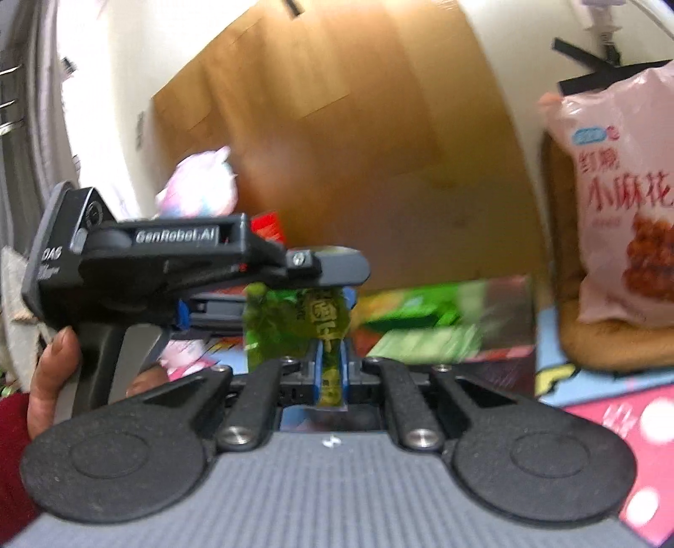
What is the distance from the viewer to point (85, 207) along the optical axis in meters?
0.136

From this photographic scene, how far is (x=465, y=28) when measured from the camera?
0.236 m

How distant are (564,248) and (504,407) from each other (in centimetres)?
32.3

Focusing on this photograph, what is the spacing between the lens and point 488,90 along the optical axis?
9.94 inches

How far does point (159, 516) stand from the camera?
0.105 feet

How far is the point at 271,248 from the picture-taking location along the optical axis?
132 millimetres

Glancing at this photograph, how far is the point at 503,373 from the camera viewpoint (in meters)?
0.151

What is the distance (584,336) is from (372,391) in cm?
26.2

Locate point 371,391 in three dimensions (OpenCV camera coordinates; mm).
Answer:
(12, 36, 89)

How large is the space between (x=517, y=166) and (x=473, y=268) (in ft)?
0.466

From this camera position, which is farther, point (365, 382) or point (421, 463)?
point (365, 382)

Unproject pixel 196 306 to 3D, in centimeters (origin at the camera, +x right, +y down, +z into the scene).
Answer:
(-8.1, 2.1, 17.8)

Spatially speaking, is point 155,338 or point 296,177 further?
point 296,177

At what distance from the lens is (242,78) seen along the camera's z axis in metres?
0.416

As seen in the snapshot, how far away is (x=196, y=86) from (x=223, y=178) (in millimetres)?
205

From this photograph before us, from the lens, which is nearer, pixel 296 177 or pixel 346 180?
pixel 346 180

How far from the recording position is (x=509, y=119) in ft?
0.835

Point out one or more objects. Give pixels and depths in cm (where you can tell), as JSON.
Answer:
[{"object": "open box", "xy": [497, 337], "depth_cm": 17.2}, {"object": "cartoon-print blanket", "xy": [611, 417]}]
